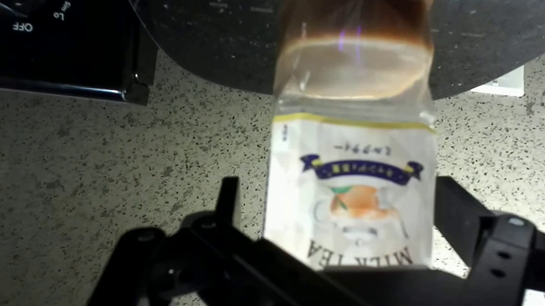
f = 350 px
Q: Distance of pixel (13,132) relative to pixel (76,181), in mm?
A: 77
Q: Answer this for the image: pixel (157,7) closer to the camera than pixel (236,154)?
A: yes
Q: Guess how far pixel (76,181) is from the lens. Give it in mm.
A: 337
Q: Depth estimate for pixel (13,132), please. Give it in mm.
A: 337
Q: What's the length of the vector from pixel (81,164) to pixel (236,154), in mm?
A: 150
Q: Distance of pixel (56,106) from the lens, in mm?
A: 344
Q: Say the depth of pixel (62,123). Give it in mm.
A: 343
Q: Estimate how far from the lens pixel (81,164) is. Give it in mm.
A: 340
